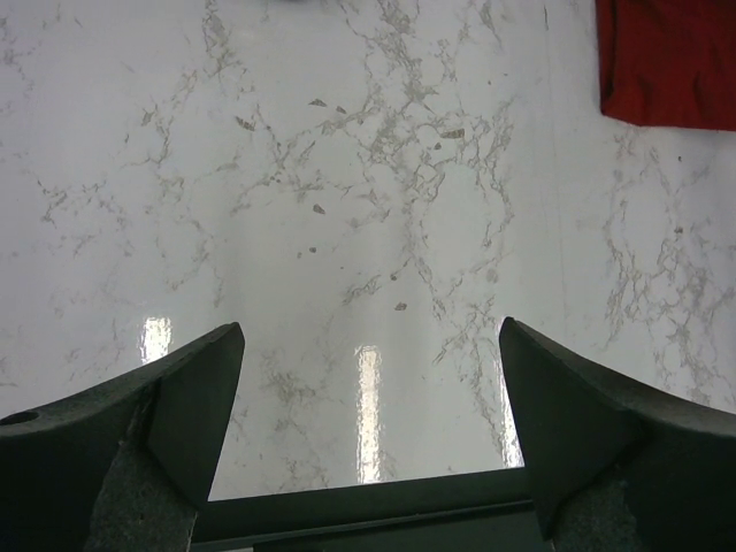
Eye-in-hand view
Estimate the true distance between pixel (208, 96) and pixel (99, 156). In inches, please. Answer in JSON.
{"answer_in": 3.6}
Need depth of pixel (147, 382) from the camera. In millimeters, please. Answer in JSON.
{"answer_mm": 93}
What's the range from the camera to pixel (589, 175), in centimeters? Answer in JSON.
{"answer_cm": 45.7}
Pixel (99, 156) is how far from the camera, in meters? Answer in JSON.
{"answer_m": 0.319}
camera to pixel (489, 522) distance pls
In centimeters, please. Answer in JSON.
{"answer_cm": 37.5}
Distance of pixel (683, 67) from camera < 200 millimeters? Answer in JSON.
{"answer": false}
